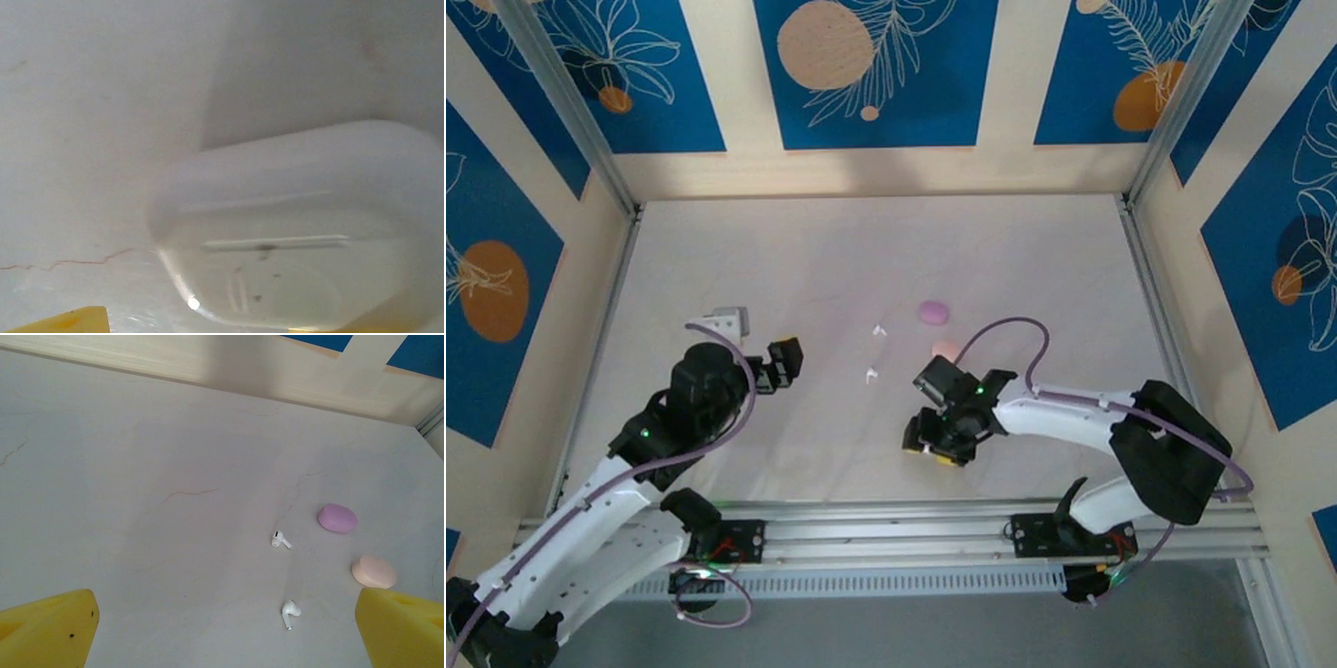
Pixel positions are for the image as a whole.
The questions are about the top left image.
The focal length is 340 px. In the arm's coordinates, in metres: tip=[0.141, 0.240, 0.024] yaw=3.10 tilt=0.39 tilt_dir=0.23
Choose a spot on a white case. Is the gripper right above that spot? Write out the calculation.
White case: pixel (307, 228)
Where the gripper would land: (214, 290)
Error right in the picture: about 0.023 m
Error up in the picture: about 0.036 m
Picture right, in the arm's axes = (cos(yaw), sin(yaw)) = (cos(3.10), sin(3.10)) = (-0.999, 0.042)
Picture up, in the arm's axes = (-sin(yaw), cos(yaw)) = (-0.042, -0.999)
Move = error right * picture right + error up * picture up = 0.023 * (-0.999, 0.042) + 0.036 * (-0.042, -0.999) = (-0.024, -0.035) m
Target = tip + move = (0.141, 0.240) + (-0.024, -0.035) = (0.117, 0.205) m
Distance to move = sqrt((-0.024)^2 + (-0.035)^2) = 0.042 m
Lined up (within 0.02 m)? 0.042 >= 0.02, so no
